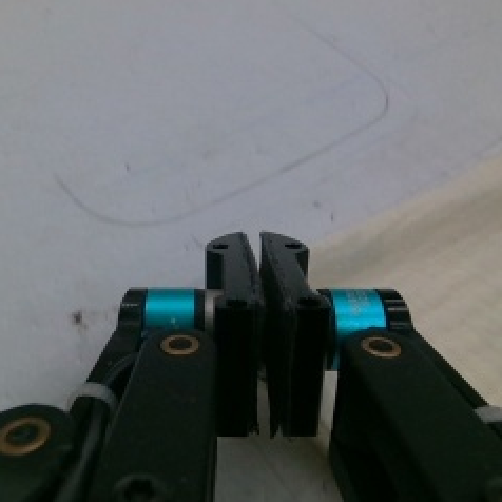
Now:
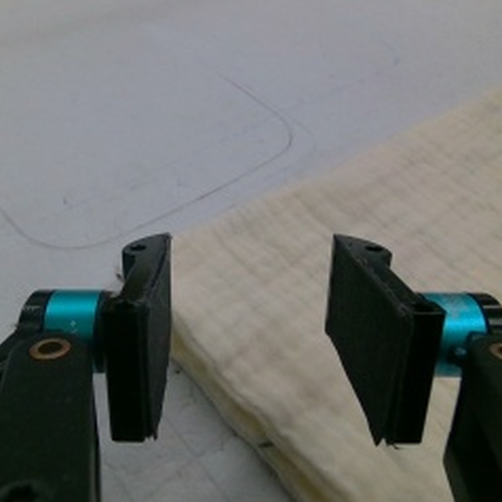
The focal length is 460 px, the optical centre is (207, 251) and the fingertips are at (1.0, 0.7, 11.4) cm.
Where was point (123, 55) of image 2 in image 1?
out of view
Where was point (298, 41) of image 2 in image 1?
out of view
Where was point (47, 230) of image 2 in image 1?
[108, 202]
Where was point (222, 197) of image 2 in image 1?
[311, 169]
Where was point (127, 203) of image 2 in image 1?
[199, 172]
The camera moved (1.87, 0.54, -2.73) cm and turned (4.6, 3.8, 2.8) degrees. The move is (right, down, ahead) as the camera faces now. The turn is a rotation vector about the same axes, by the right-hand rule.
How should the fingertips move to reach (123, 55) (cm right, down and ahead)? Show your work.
Same point in image 1: out of view, so can't triangulate
Estimated depth: about 27.0 cm
Right of the camera = (x - centre x) * depth / focal length = (123 - 207) * 27.0 / 460 = -4.9 cm
Down from the camera = (y - centre y) * depth / focal length = (55 - 251) * 27.0 / 460 = -11.5 cm
Offset = (right, down, depth) - fingertips = (-4.9, -11.5, 27.0) - (1.0, 0.7, 11.4) = (-5.9, -12.2, 15.6) cm
Between the fingers? no
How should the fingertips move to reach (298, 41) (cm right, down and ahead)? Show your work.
Same point in image 1: out of view, so can't triangulate
Estimated depth: about 30.7 cm
Right of the camera = (x - centre x) * depth / focal length = (298 - 207) * 30.7 / 460 = 6.1 cm
Down from the camera = (y - centre y) * depth / focal length = (41 - 251) * 30.7 / 460 = -14.0 cm
Offset = (right, down, depth) - fingertips = (6.1, -14.0, 30.7) - (1.0, 0.7, 11.4) = (5.1, -14.7, 19.3) cm
Between the fingers? no
